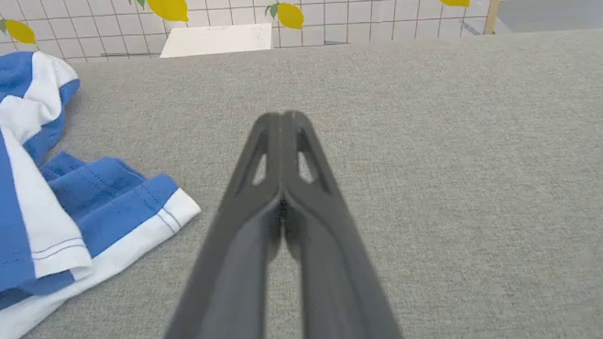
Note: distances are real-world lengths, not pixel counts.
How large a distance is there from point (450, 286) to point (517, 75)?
21.2cm

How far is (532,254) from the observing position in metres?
0.248

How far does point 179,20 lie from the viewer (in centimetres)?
88.9

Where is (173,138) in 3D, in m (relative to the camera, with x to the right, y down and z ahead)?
(-0.093, -0.023, 0.322)

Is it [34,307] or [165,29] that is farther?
[165,29]

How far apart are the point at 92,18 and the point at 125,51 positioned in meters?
0.097

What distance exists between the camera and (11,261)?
214 mm

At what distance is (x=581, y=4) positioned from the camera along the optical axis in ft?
3.588

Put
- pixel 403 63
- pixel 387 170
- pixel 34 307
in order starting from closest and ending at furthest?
pixel 34 307
pixel 387 170
pixel 403 63

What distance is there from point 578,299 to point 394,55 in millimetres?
245

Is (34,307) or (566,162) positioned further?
(566,162)

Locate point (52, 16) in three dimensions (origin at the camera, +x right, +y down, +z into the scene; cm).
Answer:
(-52.4, -31.8, 86.8)

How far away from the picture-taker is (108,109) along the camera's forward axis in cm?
35.4

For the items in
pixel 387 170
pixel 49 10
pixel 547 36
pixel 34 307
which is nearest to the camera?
pixel 34 307

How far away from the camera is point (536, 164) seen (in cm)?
29.2

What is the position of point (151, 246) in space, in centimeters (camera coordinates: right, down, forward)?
(-8.4, 4.2, 25.4)

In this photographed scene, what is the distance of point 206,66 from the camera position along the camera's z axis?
40.4 centimetres

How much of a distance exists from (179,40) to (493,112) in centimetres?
70.1

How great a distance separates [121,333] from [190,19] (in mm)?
784

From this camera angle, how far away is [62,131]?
1.105 feet

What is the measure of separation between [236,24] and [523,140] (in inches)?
28.16

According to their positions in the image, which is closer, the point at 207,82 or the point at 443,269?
the point at 443,269

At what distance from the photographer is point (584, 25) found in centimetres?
113.7
